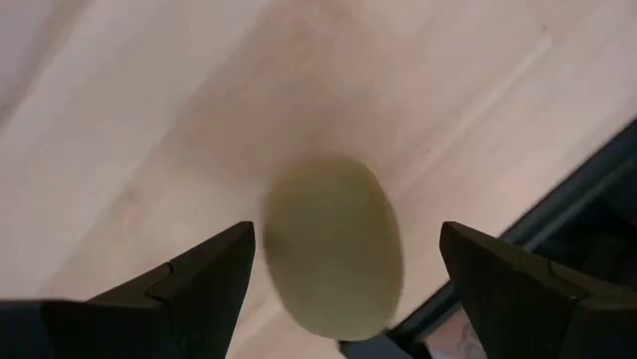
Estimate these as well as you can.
Question: In this picture, how far from the camera is the spot at (151,274)? No need to be exact.
Answer: Roughly 7 cm.

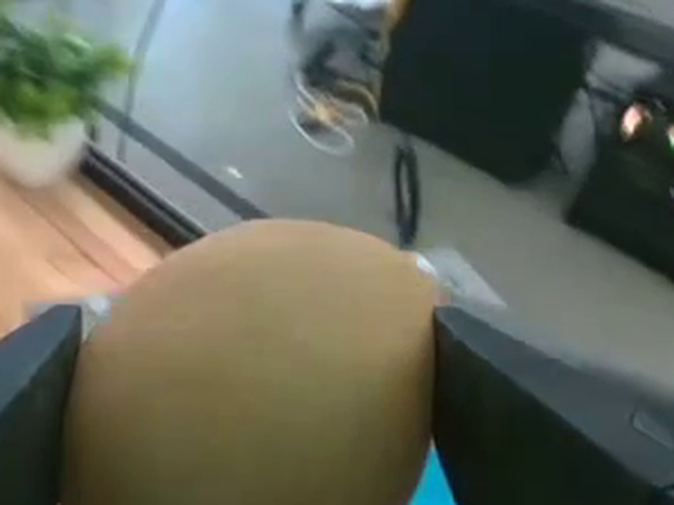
Question: In this picture, how far from the camera is the spot at (593,125)? No need to be exact.
Answer: Roughly 257 cm.

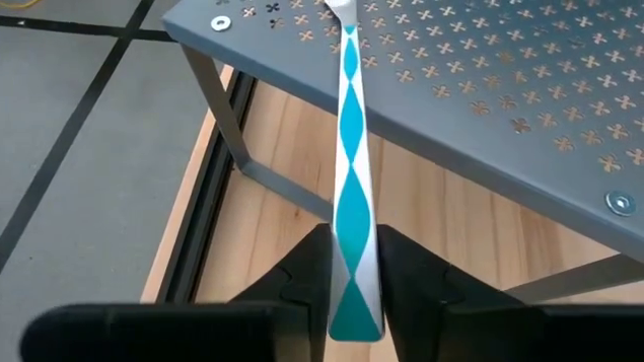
Question: In this picture, how far from the camera is the spot at (509,150)? No need to be exact.
Answer: Roughly 12 cm.

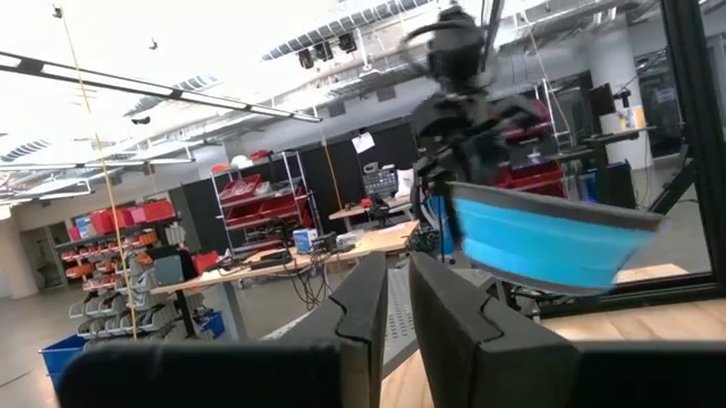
Question: In this picture, how far from the camera is the spot at (331,178)? No need to be exact.
Answer: Roughly 504 cm.

